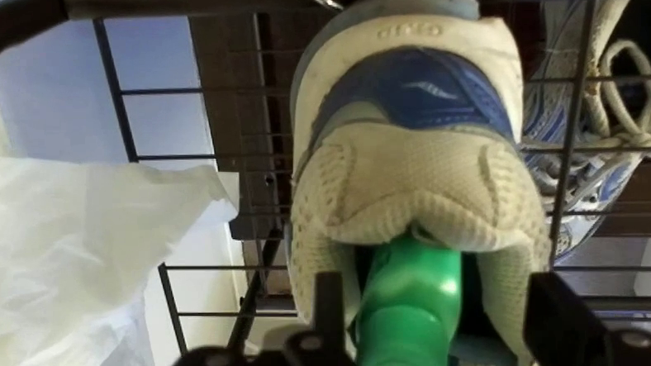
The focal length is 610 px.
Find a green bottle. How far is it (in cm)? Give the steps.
Pixel: (411, 306)
Edges: (358, 314), (455, 332)
Apparent size = √((455 − 358)² + (332 − 314)²) = 99 px
True size ≈ 2.6 cm
Distance from the camera = focal length × true size / apparent size = 610 × 2.6 / 99 = 16.0 cm
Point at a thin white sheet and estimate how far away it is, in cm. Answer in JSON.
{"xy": [68, 264], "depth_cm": 20.6}
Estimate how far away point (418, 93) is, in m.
0.164
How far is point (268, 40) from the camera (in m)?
0.546
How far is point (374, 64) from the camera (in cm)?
18.5
